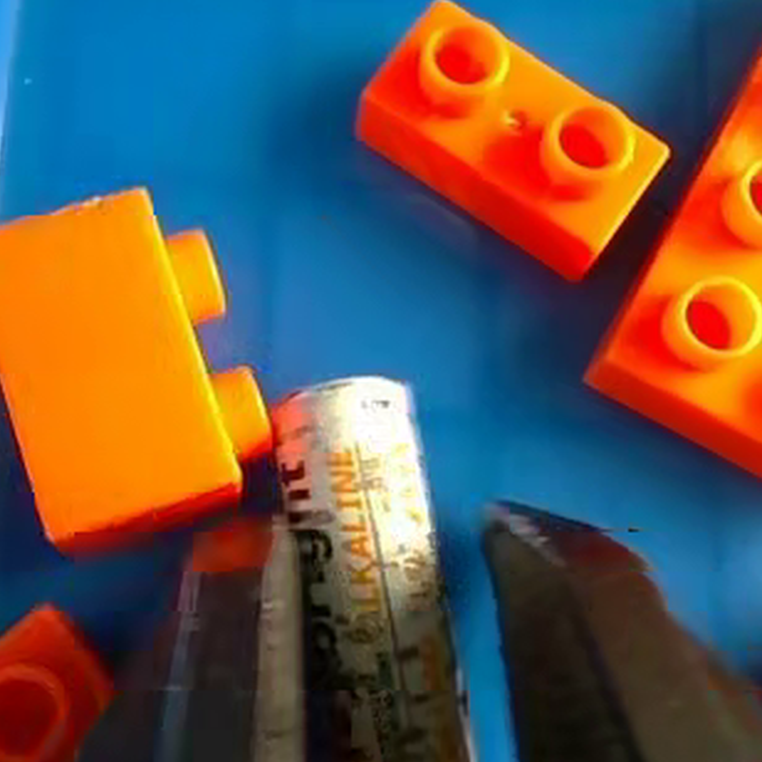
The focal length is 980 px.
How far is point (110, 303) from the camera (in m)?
0.093
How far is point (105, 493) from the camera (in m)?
0.090
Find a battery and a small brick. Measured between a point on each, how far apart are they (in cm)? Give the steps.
Battery: pixel (379, 627), depth ≈ 9.4 cm
Small brick: pixel (102, 372), depth ≈ 9.2 cm
Difference across the image ≈ 3.6 cm
Depth difference = 9.4 − 9.2 = 0.2 cm
Total distance = √(difference across the image² + depth difference²) = √(3.6² + 0.2²) = 3.6 cm
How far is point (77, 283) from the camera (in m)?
0.093
